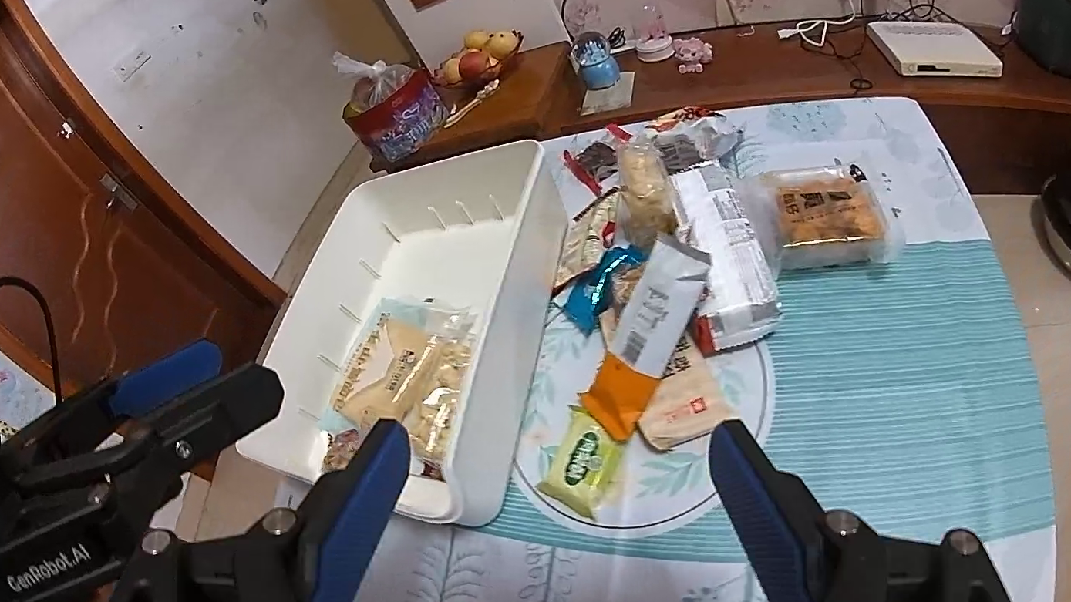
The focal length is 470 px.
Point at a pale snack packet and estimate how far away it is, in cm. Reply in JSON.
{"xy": [654, 321], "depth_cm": 28.0}
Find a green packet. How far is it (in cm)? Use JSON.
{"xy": [580, 472], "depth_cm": 28.9}
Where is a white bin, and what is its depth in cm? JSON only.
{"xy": [473, 228], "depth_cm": 49.7}
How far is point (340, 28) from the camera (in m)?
2.125
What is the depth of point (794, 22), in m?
1.027
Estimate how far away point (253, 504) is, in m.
1.267
